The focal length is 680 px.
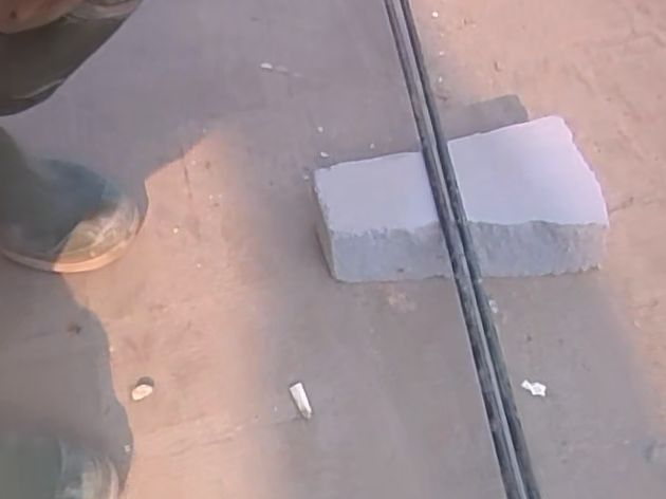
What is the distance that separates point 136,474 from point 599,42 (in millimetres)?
634

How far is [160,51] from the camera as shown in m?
0.774

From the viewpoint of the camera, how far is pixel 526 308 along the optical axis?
580 mm

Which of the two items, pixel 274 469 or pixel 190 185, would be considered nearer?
pixel 274 469

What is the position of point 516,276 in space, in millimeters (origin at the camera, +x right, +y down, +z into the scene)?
(159, 23, 591)

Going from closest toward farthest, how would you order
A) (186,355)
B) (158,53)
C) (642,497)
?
(642,497)
(186,355)
(158,53)

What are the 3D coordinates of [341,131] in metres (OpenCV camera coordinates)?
(0.009, -0.119, 0.689)

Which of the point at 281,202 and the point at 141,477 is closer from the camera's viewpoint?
the point at 141,477

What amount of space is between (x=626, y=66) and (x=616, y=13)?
8.4 cm

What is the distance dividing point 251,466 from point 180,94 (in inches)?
16.27

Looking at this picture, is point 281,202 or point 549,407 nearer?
point 549,407

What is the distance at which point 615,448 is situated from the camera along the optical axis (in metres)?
0.510

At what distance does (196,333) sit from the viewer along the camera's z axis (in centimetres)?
57.6

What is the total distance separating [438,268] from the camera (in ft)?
1.945

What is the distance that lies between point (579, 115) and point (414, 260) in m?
0.266

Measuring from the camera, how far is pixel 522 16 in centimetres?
77.9

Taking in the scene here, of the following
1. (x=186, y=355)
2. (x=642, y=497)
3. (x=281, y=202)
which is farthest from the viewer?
(x=281, y=202)

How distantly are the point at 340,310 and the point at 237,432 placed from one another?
0.133 m

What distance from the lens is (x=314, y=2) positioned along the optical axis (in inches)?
31.85

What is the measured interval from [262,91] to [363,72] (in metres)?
0.112

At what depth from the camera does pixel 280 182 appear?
2.181 feet

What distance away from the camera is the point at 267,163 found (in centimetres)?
67.8

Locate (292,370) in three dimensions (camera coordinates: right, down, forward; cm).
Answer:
(-3.3, 9.8, 55.4)
